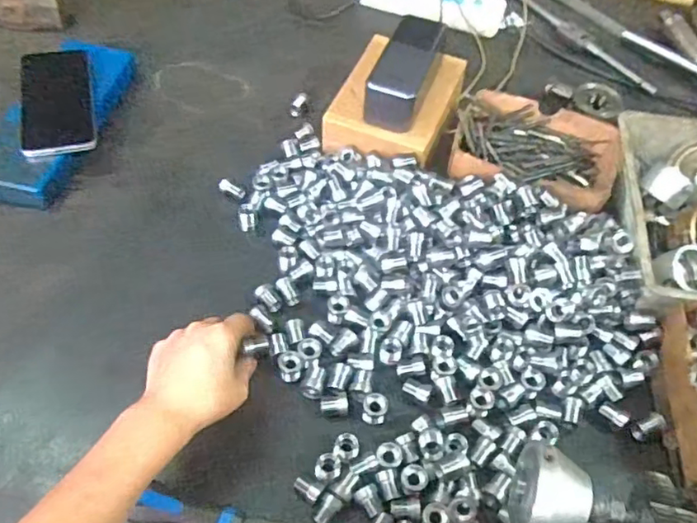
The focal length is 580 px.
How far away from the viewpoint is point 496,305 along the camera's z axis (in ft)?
1.754

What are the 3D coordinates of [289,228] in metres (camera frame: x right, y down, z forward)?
(-0.062, -0.032, 0.606)

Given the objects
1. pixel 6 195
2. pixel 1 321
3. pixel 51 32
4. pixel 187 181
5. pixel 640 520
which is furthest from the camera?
pixel 51 32

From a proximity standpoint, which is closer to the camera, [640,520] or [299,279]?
[640,520]

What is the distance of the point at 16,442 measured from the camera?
45.5cm

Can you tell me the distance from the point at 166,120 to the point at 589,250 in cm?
49.5

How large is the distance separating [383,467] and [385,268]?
19.0 cm

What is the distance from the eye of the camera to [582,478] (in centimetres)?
29.2

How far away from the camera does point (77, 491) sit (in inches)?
12.92

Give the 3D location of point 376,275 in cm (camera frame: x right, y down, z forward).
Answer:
(2.6, 1.5, 56.3)

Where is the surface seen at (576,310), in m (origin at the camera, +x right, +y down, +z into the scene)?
(0.208, 0.047, 0.536)

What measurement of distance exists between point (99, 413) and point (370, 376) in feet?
0.793

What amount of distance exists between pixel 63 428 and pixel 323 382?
0.225 metres

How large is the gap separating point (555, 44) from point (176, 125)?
53.6 cm

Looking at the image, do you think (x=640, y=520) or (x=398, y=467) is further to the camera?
(x=398, y=467)

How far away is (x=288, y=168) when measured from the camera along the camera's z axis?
2.149 ft

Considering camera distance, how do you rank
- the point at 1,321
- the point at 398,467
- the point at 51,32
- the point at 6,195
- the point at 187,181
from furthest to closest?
the point at 51,32, the point at 187,181, the point at 6,195, the point at 1,321, the point at 398,467

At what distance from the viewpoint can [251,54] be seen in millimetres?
830

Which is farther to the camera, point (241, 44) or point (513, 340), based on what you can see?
point (241, 44)

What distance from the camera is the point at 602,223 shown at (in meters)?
0.613

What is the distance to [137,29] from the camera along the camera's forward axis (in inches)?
32.66

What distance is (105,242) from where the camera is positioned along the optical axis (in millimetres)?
598

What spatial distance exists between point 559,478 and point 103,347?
41.7cm
